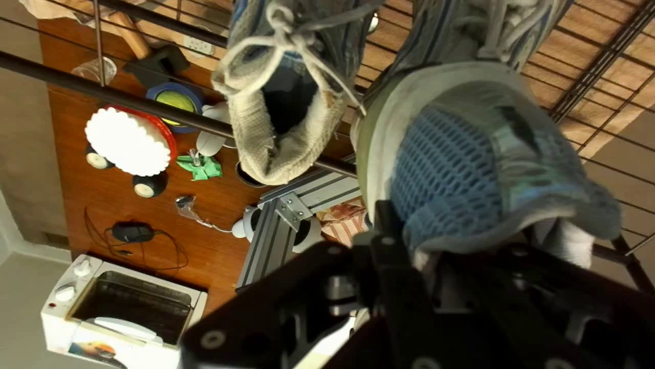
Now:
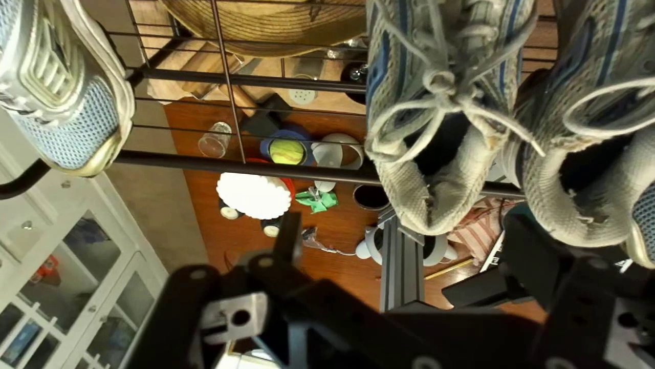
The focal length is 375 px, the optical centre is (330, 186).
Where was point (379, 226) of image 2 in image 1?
[259, 207]
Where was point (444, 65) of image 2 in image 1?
[287, 3]
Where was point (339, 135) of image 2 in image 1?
hidden
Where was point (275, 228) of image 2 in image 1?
[148, 188]
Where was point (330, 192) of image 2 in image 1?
[214, 161]
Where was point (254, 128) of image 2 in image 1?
[142, 73]
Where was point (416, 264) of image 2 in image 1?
[285, 247]
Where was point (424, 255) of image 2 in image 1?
[296, 241]
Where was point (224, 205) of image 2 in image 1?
[91, 150]
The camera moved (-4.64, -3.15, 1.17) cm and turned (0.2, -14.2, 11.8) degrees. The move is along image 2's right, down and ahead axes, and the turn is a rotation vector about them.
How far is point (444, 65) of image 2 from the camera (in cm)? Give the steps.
Same point in image 1: (287, 3)
Lens distortion: small
Without the rotation = (287, 3) rotated by (-0.2, 14.2, -11.8) degrees = (344, 9)
Parallax in x = 344 - 444 = -100 px
Pixels from centre = 344 - 330 = 14 px
Depth = (focal length * move right - pixels from centre * move ahead) / parallax = (375 * (-4.64) - 14 * 1.17) / (-100) = (-1740 - 16.38) / (-100) = -1756.38 / (-100) = 17.6 cm
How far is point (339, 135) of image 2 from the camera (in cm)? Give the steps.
Same point in image 1: hidden, so can't triangulate
Depth by eye ~ 70.7 cm
